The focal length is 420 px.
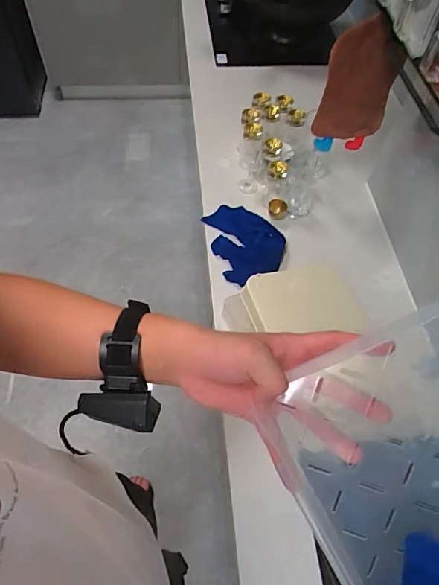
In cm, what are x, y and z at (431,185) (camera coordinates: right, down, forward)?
(42.5, -21.4, 83.3)

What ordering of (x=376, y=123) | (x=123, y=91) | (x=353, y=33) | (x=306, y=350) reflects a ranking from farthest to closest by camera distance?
(x=123, y=91) → (x=376, y=123) → (x=353, y=33) → (x=306, y=350)

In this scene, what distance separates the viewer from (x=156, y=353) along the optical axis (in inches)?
14.54

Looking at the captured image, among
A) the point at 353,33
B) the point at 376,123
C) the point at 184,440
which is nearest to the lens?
the point at 353,33

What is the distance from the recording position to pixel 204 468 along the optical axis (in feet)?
4.415

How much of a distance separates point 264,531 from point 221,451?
756 millimetres

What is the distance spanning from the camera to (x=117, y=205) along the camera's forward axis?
76.05 inches

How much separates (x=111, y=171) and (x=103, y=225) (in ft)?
0.939

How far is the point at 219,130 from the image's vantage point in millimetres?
1461

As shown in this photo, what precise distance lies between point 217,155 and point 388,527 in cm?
130.4

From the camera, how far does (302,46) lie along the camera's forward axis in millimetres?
1286

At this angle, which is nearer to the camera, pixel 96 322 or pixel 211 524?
pixel 96 322

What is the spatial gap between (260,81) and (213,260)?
725 millimetres

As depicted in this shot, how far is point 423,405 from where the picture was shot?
2.478 ft

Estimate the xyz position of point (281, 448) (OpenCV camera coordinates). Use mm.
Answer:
(58, 145, 386)

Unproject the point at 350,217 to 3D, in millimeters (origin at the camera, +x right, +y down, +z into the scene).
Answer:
(294, -167, 928)

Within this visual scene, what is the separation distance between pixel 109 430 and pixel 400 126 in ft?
4.149

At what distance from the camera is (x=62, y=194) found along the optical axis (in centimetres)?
185.1

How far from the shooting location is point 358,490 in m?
0.377

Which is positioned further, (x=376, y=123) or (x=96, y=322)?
(x=376, y=123)

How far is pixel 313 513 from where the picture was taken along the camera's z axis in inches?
15.01

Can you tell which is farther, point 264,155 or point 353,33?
point 264,155

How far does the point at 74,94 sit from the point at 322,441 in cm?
230.3
